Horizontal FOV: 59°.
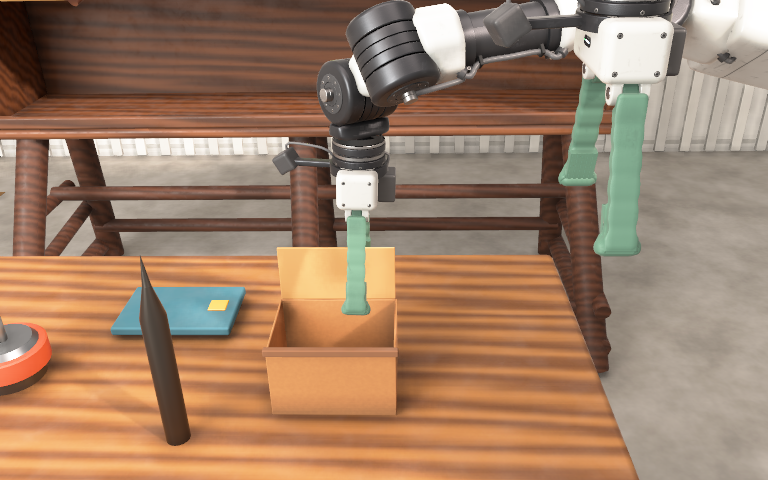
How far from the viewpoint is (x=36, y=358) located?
922 mm

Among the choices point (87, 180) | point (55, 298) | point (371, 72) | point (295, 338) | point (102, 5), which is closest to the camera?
point (371, 72)

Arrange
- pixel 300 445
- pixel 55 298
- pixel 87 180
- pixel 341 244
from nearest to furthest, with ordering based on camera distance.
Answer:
pixel 300 445
pixel 55 298
pixel 87 180
pixel 341 244

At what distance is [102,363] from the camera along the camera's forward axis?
0.977 metres

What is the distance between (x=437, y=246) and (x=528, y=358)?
6.677 ft

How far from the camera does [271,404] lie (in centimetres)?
86.9

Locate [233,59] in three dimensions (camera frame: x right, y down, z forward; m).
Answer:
(-0.537, -0.644, 2.431)

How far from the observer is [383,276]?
2.995 ft

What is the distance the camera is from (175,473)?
0.792 m

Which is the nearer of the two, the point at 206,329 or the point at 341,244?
the point at 206,329

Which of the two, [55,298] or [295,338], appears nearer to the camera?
[295,338]

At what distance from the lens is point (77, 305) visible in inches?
43.83

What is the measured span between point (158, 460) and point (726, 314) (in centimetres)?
227.3

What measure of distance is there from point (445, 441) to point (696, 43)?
0.543 m

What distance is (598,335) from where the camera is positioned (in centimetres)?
217.7

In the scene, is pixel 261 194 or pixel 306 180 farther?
pixel 261 194

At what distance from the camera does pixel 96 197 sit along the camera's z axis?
8.078ft

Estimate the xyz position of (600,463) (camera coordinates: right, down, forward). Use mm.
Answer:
(252, 260, 794)

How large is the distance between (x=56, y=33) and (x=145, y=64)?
31.8 cm

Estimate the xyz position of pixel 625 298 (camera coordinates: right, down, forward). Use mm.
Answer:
(923, 224, 2604)

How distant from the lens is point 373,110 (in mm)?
765

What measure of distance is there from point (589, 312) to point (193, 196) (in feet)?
4.666

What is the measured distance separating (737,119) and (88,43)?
3367 millimetres
